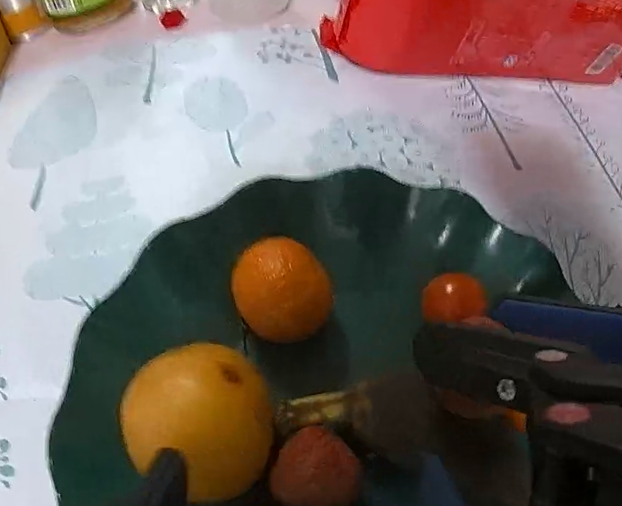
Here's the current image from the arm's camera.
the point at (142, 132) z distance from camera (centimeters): 24.0
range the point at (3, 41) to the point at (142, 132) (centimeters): 18.6
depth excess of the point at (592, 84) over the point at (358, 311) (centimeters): 13.8
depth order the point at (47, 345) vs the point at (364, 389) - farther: point at (47, 345)
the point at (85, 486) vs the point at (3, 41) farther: point at (3, 41)
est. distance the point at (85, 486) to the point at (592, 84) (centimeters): 45.2
